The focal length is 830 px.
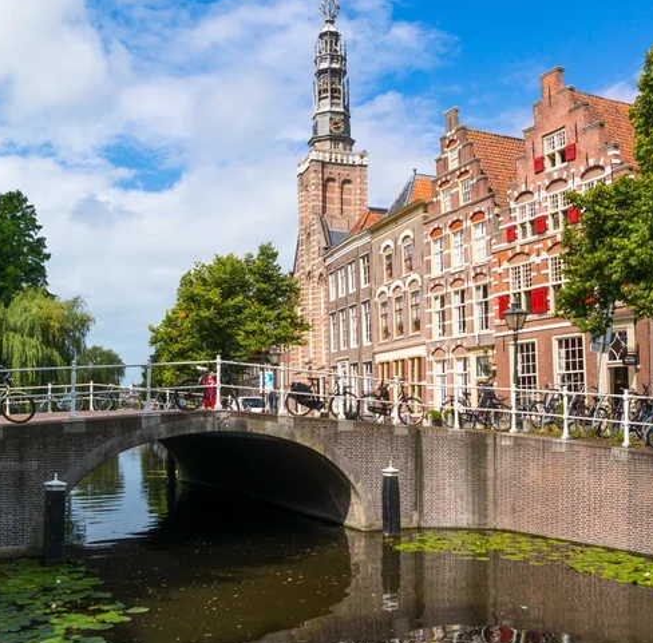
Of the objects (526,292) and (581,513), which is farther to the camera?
(526,292)

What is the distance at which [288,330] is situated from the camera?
37232 mm

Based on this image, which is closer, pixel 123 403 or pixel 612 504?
pixel 612 504

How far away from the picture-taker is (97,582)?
1416 centimetres

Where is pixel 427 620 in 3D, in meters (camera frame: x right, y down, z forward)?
(1.38, 4.07, 11.38)

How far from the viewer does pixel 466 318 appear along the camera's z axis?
1174 inches

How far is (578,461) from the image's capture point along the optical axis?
620 inches

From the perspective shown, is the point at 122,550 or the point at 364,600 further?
the point at 122,550

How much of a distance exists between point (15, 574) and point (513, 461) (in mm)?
9864

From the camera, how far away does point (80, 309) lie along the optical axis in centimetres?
3949

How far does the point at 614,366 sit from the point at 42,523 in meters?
15.7

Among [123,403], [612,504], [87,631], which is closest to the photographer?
[87,631]

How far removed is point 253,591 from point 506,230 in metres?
17.3

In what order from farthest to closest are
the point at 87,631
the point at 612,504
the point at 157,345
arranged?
the point at 157,345
the point at 612,504
the point at 87,631

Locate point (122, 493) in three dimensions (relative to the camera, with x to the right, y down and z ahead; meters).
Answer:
(-7.12, 6.02, 29.34)

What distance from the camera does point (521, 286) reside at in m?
26.7

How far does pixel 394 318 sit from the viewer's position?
35.4m

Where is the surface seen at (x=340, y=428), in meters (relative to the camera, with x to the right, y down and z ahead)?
(0.31, 2.36, 18.37)

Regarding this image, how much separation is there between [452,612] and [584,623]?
183cm

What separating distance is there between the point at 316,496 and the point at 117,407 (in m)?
6.32

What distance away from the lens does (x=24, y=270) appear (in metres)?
46.7

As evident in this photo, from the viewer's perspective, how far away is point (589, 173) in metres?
24.0

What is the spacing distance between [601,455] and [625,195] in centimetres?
574
